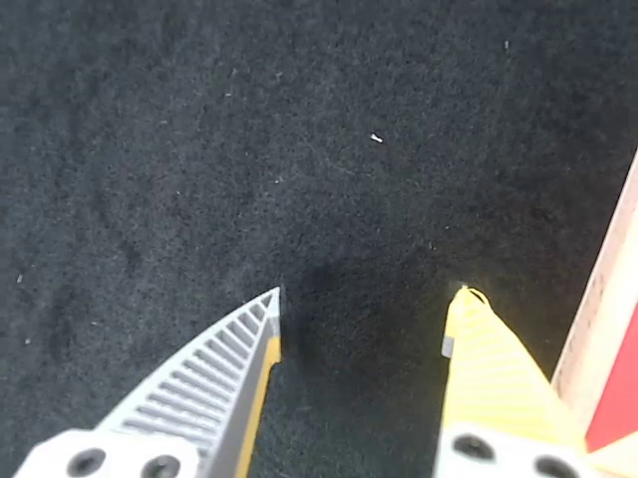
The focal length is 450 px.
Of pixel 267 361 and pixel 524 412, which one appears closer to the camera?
pixel 524 412

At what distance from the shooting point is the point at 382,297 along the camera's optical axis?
0.134 metres

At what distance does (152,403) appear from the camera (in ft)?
0.278

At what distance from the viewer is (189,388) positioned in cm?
8.9

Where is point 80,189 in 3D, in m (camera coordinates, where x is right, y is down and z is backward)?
(-0.067, -0.013, -0.133)

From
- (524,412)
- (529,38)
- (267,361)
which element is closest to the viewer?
(524,412)

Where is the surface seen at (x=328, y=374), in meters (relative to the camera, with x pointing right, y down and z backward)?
(0.006, 0.042, -0.135)

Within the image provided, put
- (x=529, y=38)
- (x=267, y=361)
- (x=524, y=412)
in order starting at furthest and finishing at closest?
(x=529, y=38) → (x=267, y=361) → (x=524, y=412)

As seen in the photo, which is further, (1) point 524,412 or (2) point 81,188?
(2) point 81,188

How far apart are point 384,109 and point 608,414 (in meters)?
0.108

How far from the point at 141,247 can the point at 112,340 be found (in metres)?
0.029

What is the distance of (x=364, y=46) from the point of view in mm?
131

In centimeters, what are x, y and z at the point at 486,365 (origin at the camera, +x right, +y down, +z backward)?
(3.7, 2.8, -9.5)

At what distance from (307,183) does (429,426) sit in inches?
3.18

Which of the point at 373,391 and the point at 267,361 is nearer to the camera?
the point at 267,361

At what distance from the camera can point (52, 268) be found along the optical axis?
13.4cm

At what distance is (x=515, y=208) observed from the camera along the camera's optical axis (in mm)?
133

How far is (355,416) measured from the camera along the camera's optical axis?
136 mm

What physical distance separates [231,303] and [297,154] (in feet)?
0.157

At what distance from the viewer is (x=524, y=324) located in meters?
0.134

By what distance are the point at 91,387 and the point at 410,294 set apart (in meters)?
0.099

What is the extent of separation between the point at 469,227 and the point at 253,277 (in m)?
0.065

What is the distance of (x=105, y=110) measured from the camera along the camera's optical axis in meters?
0.132
